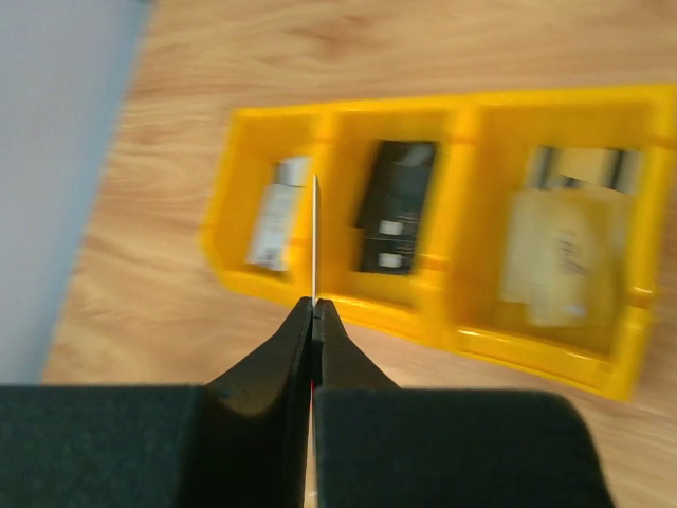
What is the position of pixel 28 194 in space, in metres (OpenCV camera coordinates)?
(-0.476, -0.091, 0.687)

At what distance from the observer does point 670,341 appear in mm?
287

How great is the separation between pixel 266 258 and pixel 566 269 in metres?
0.276

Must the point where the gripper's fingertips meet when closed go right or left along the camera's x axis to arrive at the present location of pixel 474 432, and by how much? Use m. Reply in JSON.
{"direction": "right", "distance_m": 0.017}

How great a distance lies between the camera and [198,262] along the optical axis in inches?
21.96

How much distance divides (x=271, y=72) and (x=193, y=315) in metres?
0.312

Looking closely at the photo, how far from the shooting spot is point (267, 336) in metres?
0.471

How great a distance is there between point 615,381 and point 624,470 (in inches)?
2.73

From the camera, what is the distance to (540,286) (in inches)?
12.69

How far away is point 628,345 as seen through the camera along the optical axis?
0.241m

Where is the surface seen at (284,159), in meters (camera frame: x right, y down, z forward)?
(-0.058, -0.100, 0.481)

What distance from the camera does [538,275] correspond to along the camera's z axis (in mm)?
324

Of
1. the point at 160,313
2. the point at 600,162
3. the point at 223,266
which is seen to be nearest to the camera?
the point at 600,162

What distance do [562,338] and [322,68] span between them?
0.376 meters

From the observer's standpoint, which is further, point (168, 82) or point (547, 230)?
point (168, 82)

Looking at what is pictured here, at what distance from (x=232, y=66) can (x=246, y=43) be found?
3.5 cm

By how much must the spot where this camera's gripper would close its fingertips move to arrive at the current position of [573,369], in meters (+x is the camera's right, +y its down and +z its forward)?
(0.152, 0.053, 0.131)

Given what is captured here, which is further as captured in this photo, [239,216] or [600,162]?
[239,216]

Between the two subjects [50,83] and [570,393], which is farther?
[50,83]

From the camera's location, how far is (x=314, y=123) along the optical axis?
40.5cm

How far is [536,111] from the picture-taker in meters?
0.299

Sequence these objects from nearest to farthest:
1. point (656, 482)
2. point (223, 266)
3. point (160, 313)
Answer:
1. point (656, 482)
2. point (223, 266)
3. point (160, 313)

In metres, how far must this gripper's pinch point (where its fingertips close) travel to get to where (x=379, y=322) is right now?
0.219

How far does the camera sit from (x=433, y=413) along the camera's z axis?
0.108 feet

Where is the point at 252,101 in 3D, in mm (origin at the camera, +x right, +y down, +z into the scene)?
(-108, -192, 568)

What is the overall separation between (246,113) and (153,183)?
27.7cm

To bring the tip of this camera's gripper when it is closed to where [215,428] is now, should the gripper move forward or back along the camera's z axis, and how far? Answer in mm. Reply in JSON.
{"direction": "back", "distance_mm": 110}
